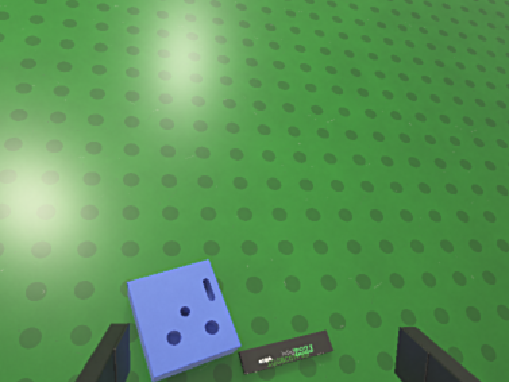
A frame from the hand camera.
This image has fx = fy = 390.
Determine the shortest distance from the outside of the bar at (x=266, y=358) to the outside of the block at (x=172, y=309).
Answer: 0.4 cm
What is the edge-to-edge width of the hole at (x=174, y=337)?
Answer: 0.9 cm
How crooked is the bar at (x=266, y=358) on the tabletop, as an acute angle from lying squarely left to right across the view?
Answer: 17 degrees
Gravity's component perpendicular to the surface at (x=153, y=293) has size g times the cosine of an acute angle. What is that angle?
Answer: 0 degrees
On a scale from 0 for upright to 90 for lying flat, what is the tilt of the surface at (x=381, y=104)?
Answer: 90 degrees
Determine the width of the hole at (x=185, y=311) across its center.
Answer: 0.7 cm
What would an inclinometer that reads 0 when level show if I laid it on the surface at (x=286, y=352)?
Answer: 0 degrees
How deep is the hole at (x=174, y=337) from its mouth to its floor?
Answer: 0.9 cm
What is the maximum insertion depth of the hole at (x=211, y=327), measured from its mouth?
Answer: 0.9 cm
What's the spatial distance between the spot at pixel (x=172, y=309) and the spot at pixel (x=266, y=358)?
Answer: 7.8 cm
